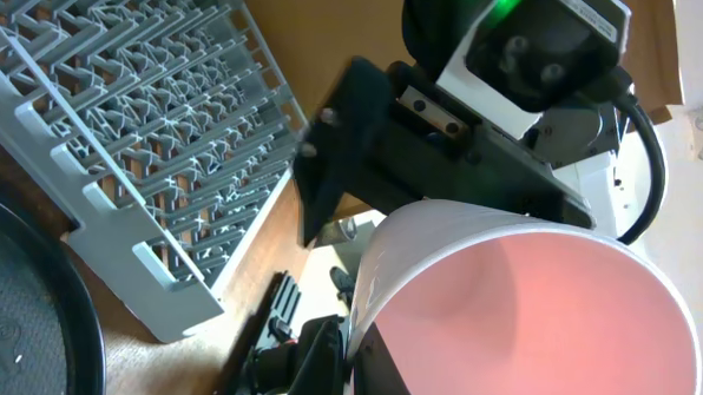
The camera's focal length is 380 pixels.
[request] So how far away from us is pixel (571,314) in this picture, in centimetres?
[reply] roughly 12.5 cm
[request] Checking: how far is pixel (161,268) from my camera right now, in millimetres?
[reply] roughly 391 mm
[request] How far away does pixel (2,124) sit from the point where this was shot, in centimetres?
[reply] roughly 32.1 cm
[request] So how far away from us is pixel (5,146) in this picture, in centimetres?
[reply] roughly 35.0 cm
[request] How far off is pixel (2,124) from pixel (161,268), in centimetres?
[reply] roughly 18.0 cm
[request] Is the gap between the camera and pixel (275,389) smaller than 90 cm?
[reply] yes
